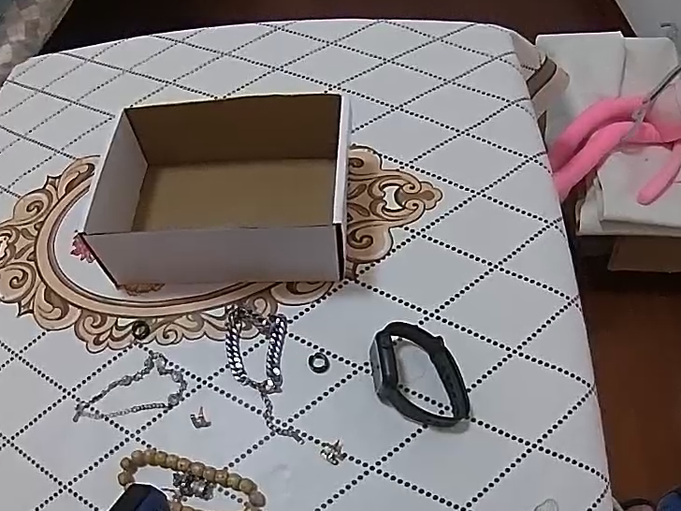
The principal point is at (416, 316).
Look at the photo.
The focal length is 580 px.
<question>How is the black watch positioned relative to the camera? Give its x, y, z in m, where the axes are x right, y down, z forward.</question>
<answer>(-0.019, 0.015, 0.362)</answer>
